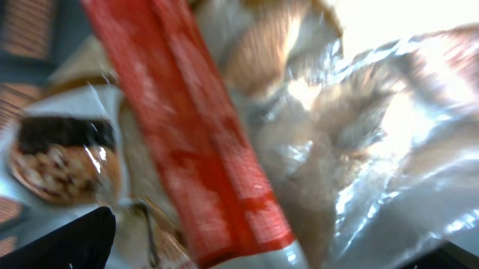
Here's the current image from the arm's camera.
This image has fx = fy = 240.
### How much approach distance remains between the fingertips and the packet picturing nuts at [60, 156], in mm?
Around 20 mm forward.

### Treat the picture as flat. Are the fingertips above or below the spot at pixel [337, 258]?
The fingertips appear above the spot at pixel [337, 258] in the picture.

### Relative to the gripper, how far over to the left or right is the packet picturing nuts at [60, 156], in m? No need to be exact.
About 0.08 m left, I think.

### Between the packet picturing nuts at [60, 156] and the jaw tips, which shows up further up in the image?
In the image, the packet picturing nuts at [60, 156] appears further up.

